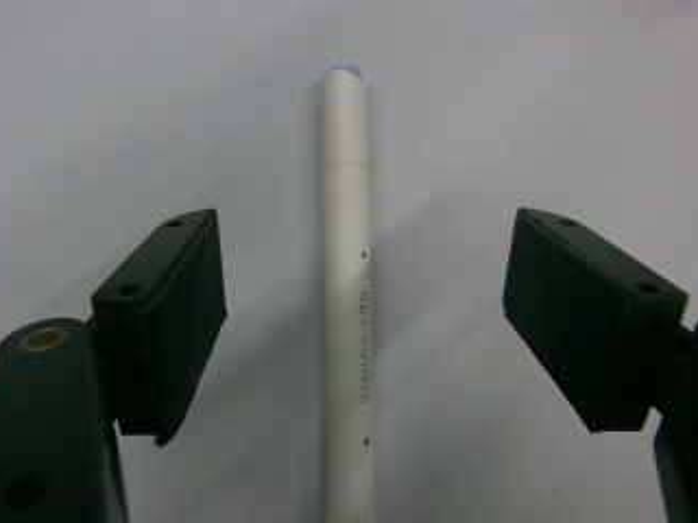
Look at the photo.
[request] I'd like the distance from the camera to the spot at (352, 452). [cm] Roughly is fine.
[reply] 13 cm
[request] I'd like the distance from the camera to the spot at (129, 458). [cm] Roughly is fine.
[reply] 13 cm
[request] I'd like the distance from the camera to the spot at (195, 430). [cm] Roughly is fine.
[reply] 13 cm
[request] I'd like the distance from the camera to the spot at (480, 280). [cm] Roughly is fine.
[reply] 14 cm
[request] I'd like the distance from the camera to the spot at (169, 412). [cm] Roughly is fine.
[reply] 8 cm
